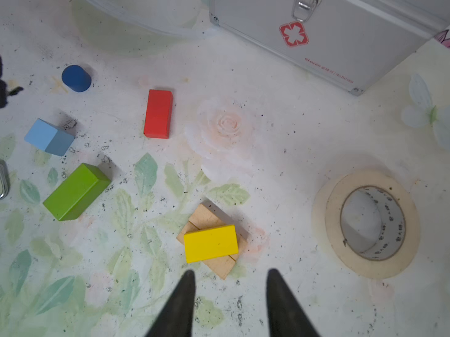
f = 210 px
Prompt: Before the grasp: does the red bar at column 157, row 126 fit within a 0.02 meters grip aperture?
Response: Nope

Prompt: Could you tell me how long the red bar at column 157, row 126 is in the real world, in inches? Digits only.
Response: 2.5

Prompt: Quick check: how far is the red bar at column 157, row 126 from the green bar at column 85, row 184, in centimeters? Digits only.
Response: 10.5

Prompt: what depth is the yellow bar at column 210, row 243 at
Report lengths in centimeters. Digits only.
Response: 24.0

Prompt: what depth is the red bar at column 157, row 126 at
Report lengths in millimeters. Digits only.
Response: 275

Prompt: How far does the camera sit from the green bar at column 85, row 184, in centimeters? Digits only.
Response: 24.4

